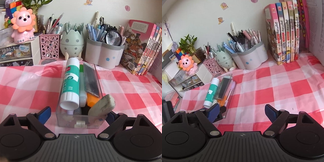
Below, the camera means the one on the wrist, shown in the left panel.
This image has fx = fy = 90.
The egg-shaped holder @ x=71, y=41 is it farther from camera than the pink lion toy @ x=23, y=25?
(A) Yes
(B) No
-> A
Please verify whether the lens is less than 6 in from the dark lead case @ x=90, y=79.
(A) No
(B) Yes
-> A
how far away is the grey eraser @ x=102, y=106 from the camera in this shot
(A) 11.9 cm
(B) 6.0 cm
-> A
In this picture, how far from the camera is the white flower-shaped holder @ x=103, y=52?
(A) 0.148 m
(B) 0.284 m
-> B
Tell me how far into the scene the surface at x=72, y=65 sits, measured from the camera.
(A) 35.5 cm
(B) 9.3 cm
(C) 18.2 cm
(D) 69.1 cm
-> C
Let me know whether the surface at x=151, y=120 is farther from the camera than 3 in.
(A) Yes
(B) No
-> A
